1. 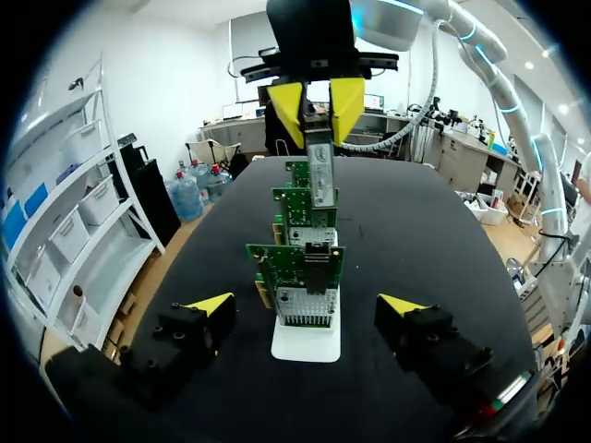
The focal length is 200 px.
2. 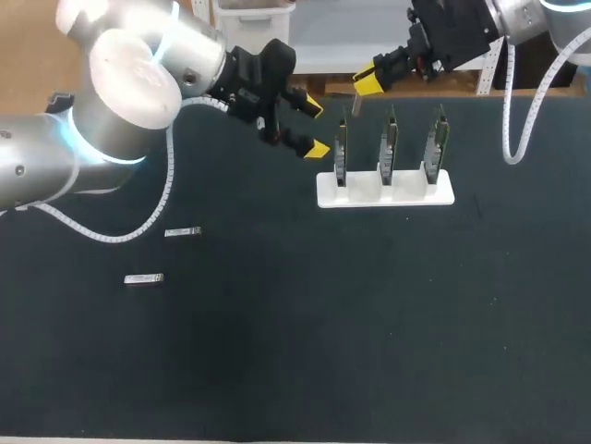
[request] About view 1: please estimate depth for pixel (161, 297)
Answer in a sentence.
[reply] The depth is 9 inches.
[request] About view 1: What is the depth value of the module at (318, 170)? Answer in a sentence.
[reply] That's 4 inches.
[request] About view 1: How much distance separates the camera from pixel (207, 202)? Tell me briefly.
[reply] About 70 inches.
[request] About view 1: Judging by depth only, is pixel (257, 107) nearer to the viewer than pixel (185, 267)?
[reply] no
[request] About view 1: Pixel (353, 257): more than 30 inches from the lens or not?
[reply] no
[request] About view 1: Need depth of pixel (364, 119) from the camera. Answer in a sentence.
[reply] That's 94 inches.
